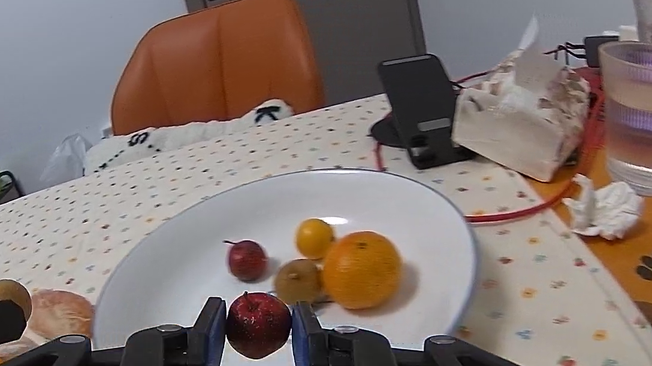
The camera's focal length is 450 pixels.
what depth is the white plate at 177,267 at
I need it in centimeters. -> Approximately 28.4 cm.
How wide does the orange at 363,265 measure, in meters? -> Something like 0.040 m.
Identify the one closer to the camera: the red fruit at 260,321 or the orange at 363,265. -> Should be the red fruit.
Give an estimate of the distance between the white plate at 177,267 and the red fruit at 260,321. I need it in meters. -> Estimated: 0.170 m.
